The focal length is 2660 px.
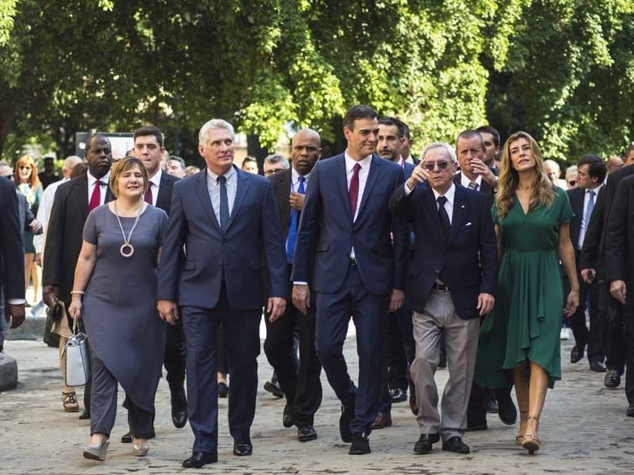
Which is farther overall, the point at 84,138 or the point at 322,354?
the point at 84,138

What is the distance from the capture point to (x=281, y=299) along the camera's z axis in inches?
654

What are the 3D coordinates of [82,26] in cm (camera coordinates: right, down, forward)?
(-501, -453, 5704)

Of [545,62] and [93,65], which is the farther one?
[545,62]

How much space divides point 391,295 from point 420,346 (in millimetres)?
376

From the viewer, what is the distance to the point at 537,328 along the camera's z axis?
55.7ft

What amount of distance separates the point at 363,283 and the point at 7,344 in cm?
1574

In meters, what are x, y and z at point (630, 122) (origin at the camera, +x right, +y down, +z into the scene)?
(8.64, -3.18, 73.38)

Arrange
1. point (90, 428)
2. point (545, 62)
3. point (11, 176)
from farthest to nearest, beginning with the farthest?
point (545, 62), point (11, 176), point (90, 428)

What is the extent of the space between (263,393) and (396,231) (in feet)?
20.7

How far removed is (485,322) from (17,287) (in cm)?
309

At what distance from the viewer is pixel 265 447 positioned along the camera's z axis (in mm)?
17222

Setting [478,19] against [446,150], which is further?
[478,19]

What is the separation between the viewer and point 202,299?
1638 cm

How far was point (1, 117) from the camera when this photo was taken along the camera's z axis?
6945 centimetres

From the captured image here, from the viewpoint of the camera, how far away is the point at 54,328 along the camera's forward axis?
20.2 m

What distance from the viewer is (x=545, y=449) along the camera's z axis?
54.5 feet

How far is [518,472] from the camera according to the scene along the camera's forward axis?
14.9m

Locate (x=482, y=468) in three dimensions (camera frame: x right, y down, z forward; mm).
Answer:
(945, 1320, 15173)

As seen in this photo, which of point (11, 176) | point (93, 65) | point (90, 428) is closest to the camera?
point (90, 428)

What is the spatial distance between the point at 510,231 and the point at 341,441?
177 cm

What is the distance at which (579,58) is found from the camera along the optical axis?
69.2 m

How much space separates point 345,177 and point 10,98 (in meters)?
49.9
